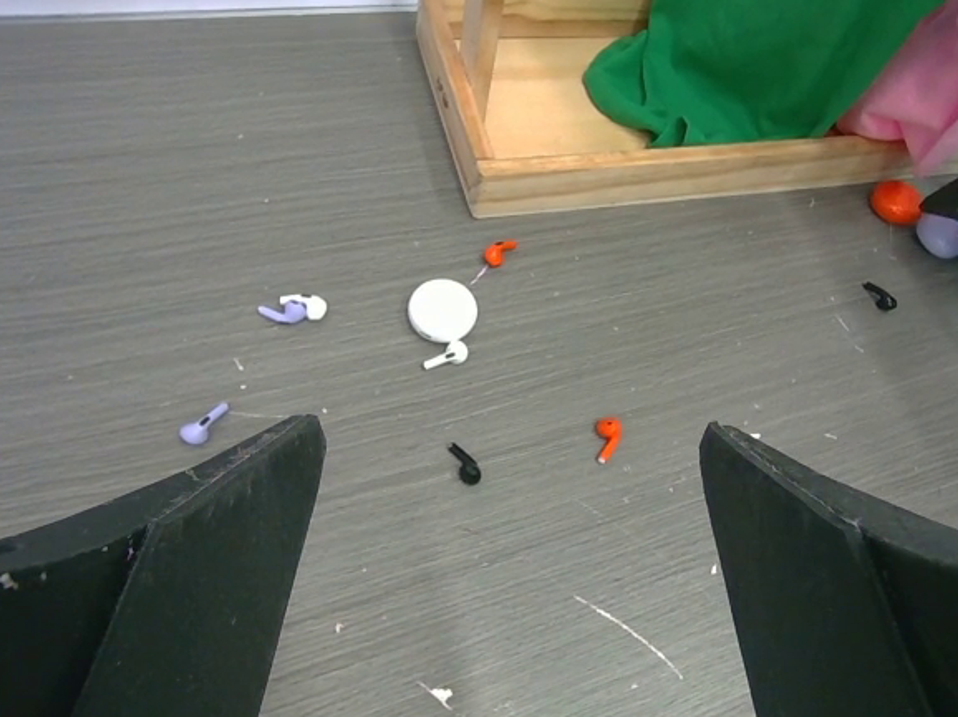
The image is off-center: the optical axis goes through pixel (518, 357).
Work out the vector from the gripper's fingertips to the round white disc, giving x, y, z in millimeters along the camera axes x right, y down, z forward.
(-51, -52, 315)
I need the 3D location of the lilac earbud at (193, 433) in the camera's coordinate frame (x right, y down, z forward). What is it in millimeters?
(-200, 47, 397)
